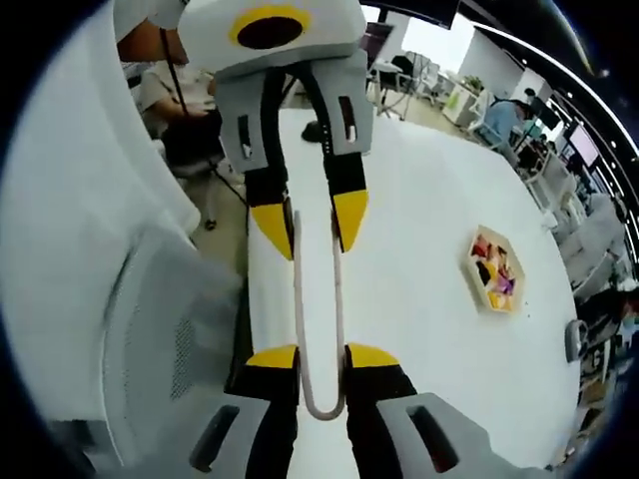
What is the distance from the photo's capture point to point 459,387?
22.7 centimetres

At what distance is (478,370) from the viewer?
0.797ft

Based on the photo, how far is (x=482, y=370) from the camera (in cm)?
23.9
